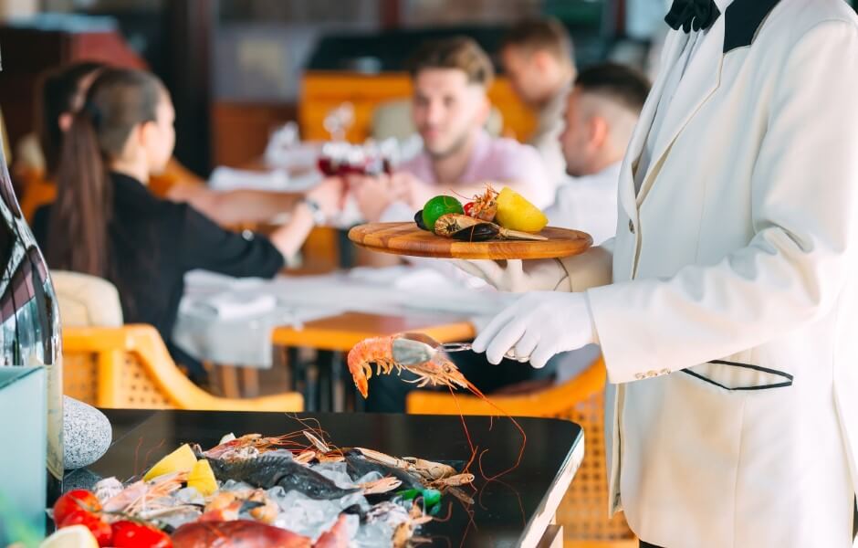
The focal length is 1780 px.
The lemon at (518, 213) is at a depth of 255 cm.
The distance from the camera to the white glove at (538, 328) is 221 cm.
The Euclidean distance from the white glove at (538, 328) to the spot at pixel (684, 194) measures 34 cm.
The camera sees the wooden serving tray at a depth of 233 cm.
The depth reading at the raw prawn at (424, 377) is 234 cm.
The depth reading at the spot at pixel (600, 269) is 268 cm.
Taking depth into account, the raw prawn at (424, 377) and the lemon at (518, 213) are 33 cm apart.
